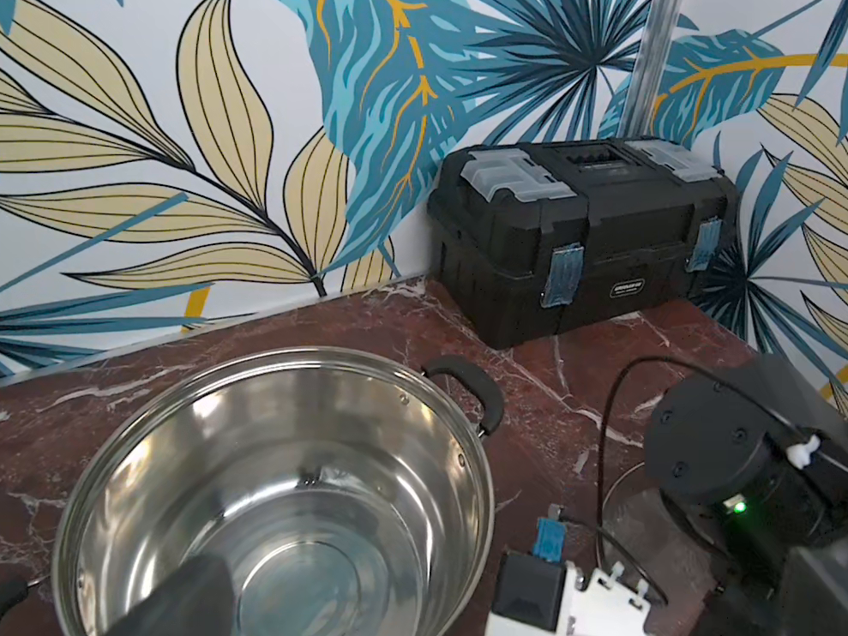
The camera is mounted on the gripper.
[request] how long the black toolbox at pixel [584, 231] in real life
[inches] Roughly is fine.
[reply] Around 17 in long.
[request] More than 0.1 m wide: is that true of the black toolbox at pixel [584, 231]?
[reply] yes
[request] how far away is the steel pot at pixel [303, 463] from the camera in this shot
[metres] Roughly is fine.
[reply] Roughly 0.50 m from the viewpoint.
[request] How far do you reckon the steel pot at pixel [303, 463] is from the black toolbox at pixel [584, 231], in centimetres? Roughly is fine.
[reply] About 37 cm.
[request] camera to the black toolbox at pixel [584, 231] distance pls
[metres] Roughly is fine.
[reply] It's roughly 0.67 m from the lens.
